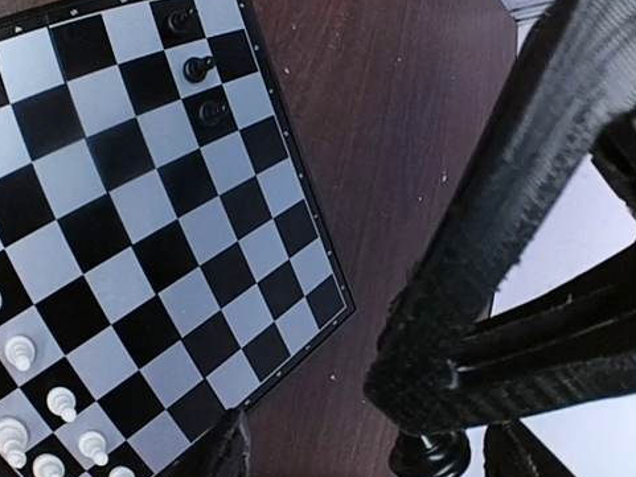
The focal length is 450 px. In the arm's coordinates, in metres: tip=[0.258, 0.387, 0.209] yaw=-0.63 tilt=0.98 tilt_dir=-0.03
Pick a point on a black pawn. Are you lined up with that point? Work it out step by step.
Black pawn: pixel (426, 463)
Going straight down, the gripper lands at: (368, 434)
Error right in the picture ~ -0.005 m (measured parallel to the ground, though from here the point appears right of the landing spot)
Error up in the picture ~ 0.000 m
Picture right, in the arm's axes = (cos(yaw), sin(yaw)) = (cos(-0.63), sin(-0.63)) = (0.808, -0.589)
Picture up, in the arm's axes = (-sin(yaw), cos(yaw)) = (0.589, 0.808)
Move = error right * picture right + error up * picture up = -0.005 * (0.808, -0.589) + 0.000 * (0.589, 0.808) = (-0.004, 0.003) m
New position = tip + move = (0.258, 0.387) + (-0.004, 0.003) = (0.254, 0.390) m
Length of the move = sqrt((-0.004)**2 + 0.003**2) = 0.005 m
Lined up (within 0.02 m)? 0.005 < 0.02, so yes
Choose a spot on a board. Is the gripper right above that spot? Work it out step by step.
Board: pixel (152, 245)
Going straight down, the gripper lands at: (368, 434)
Error right in the picture ~ 0.030 m (measured parallel to the ground, though from here the point appears left of the landing spot)
Error up in the picture ~ 0.039 m
Picture right, in the arm's axes = (cos(yaw), sin(yaw)) = (cos(-0.63), sin(-0.63)) = (0.808, -0.589)
Picture up, in the arm's axes = (-sin(yaw), cos(yaw)) = (0.589, 0.808)
Move = error right * picture right + error up * picture up = 0.030 * (0.808, -0.589) + 0.039 * (0.589, 0.808) = (0.047, 0.014) m
New position = tip + move = (0.258, 0.387) + (0.047, 0.014) = (0.305, 0.401) m
Length of the move = sqrt(0.047**2 + 0.014**2) = 0.049 m
Lined up (within 0.02 m)? 0.049 >= 0.02, so no
